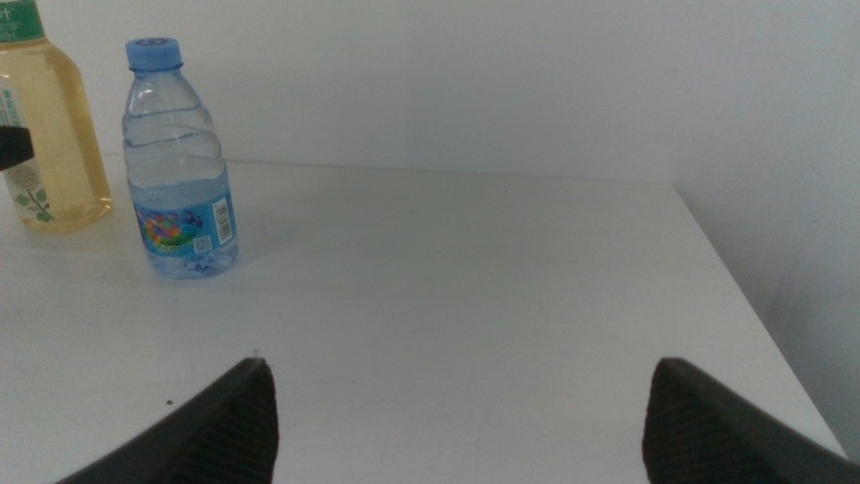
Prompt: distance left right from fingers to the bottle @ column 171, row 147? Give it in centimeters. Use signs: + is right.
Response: -17.6

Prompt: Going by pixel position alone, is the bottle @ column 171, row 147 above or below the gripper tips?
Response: above

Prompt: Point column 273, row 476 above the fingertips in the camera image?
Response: no

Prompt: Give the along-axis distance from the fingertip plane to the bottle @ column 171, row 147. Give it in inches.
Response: 11.5

